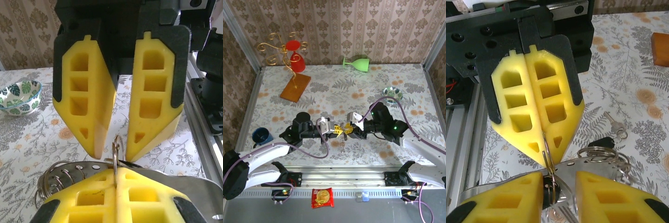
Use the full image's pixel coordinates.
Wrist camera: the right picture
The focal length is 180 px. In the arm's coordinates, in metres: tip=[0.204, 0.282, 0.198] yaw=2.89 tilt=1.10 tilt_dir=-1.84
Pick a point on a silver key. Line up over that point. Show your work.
Silver key: pixel (613, 124)
Spot straight below the gripper: (559, 183)
Error right in the image ≈ 0.109 m
Error up in the image ≈ 0.156 m
Image right, in the arm's axes = (cos(yaw), sin(yaw)) = (cos(2.89), sin(2.89)) = (-0.969, 0.249)
Image up, in the arm's axes = (-sin(yaw), cos(yaw)) = (-0.249, -0.969)
Move = error right · image right + error up · image up = 0.109 · (-0.969, 0.249) + 0.156 · (-0.249, -0.969) = (-0.144, -0.124) m
Target = tip + move = (0.204, 0.282) + (-0.144, -0.124) = (0.060, 0.158) m
Length of the move = √((-0.144)² + (-0.124)²) = 0.190 m
Lined up already (within 0.02 m)? 0.190 ≥ 0.02, so no
